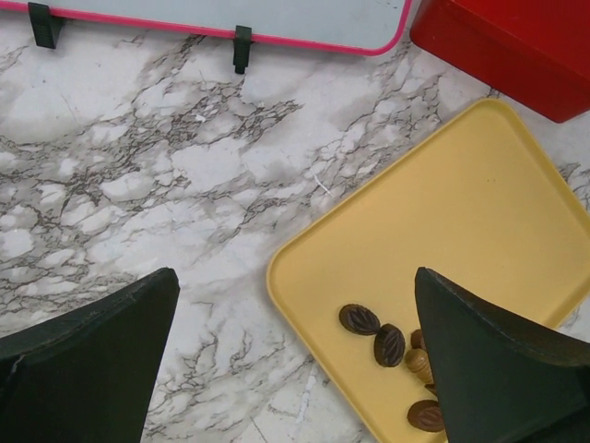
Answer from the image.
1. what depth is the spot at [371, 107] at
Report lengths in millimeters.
381 millimeters.
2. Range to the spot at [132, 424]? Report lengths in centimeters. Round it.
11 centimeters.
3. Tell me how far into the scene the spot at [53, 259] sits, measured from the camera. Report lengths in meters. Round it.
0.31 meters.
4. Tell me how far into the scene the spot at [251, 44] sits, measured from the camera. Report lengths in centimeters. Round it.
37 centimeters.
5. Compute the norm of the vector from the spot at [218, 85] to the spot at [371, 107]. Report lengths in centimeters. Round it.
14 centimeters.
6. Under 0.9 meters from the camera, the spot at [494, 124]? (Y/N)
Y.
